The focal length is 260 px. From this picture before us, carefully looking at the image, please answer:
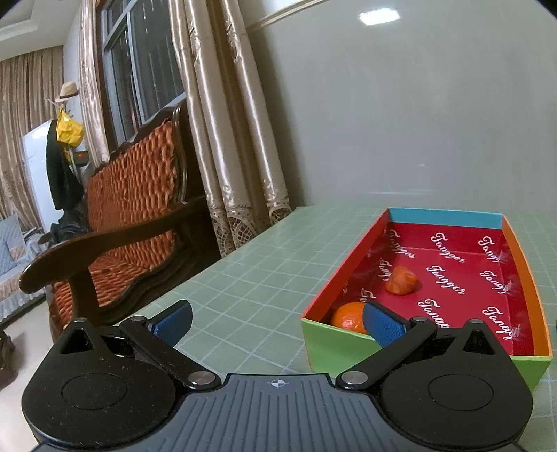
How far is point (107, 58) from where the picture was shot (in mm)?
1273

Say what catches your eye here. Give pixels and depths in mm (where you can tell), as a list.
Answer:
- wooden bench (115, 223)
- colourful box (526, 275)
- smaller reddish-orange fruit (402, 281): 236 mm
- orange (348, 315): 177 mm

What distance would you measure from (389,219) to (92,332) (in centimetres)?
33.5

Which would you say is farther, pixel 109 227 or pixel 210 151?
pixel 109 227

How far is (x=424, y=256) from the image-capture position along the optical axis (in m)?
0.294

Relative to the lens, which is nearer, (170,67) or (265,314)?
(265,314)

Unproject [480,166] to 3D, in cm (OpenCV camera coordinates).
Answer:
(40.7, -14.8, 38.8)

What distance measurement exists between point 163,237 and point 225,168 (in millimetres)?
345

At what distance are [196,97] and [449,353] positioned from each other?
2.252ft

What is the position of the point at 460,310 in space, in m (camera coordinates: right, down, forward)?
(0.170, 0.066, 0.192)

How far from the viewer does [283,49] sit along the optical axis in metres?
0.539

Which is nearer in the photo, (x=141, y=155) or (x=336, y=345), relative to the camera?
(x=336, y=345)

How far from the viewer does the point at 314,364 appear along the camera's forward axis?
172mm

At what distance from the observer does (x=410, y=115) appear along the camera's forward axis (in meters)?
0.443

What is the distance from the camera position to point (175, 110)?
26.73 inches

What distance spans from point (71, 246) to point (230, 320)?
42.6cm

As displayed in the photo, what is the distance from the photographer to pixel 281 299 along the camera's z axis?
0.935 ft

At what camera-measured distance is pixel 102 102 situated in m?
1.336
